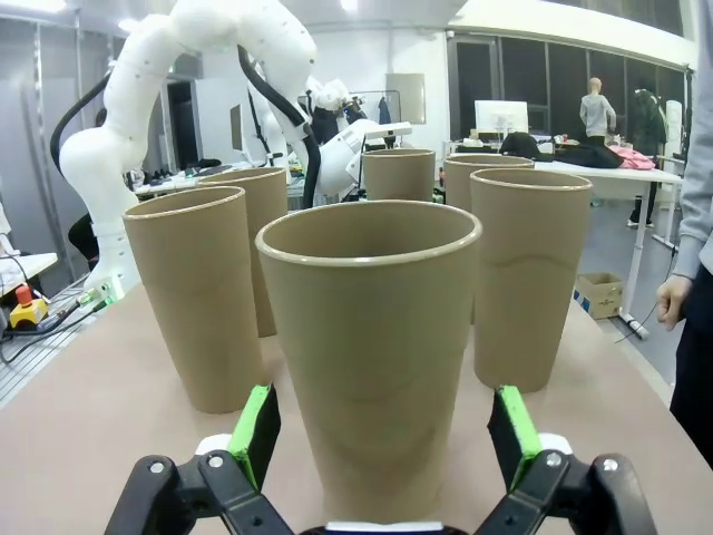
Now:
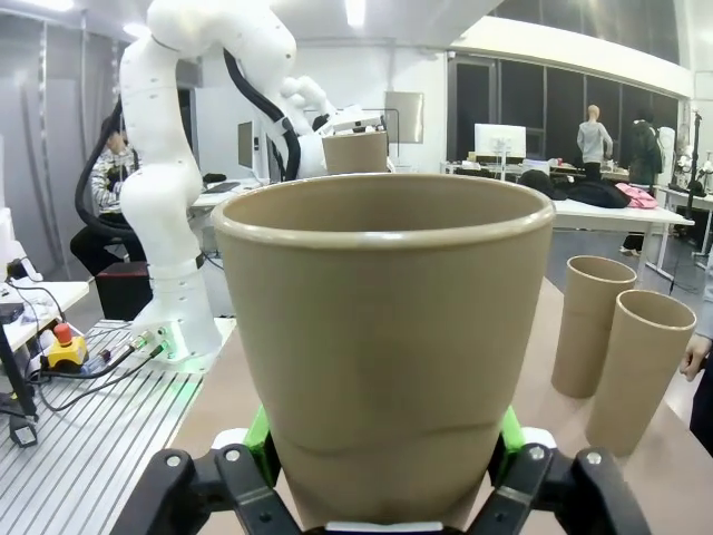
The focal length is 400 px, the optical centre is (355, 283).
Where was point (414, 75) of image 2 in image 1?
[414, 56]
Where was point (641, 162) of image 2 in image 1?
[644, 132]
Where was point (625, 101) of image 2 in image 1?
[630, 75]
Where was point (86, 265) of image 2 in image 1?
[85, 254]
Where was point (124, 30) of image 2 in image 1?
[118, 26]
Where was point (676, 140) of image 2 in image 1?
[684, 115]
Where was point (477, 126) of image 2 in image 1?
[477, 103]
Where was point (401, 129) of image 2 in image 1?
[403, 110]
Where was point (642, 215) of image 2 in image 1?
[634, 174]
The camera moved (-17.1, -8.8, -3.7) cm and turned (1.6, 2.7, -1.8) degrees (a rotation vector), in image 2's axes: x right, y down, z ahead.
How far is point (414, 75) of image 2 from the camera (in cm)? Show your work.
In image 1: (414, 56)
Lens distortion: too large to triangulate
Estimated depth: about 545.0 cm
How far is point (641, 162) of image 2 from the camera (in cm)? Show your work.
In image 1: (644, 132)
Lens distortion: too large to triangulate
Estimated depth: about 366.3 cm
